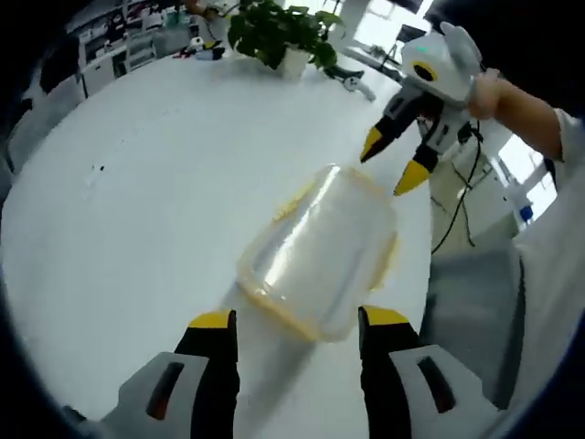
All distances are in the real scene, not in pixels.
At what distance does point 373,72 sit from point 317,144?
1312 mm

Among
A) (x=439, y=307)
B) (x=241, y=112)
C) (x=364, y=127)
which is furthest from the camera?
(x=364, y=127)

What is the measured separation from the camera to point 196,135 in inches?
11.27

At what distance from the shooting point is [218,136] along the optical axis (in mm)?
297

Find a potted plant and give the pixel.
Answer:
(279,33)

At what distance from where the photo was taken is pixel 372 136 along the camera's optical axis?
0.714 feet

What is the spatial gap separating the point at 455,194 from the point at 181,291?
10.775 feet

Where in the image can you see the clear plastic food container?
(320,249)

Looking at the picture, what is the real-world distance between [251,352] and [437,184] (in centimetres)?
282.7

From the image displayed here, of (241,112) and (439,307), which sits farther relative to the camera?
(241,112)

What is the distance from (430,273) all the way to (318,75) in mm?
754

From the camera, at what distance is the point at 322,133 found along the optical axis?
0.38 meters

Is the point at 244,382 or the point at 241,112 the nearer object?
the point at 244,382

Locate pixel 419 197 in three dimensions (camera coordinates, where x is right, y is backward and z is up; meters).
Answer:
(0.275, -0.375, 0.052)

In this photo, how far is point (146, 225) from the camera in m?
0.19

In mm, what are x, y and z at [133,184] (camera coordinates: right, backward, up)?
(-245, -210, 54)

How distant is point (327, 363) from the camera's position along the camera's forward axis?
176 millimetres

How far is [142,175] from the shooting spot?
221mm

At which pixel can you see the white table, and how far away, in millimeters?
(137,209), 196 millimeters

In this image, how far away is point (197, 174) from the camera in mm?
249
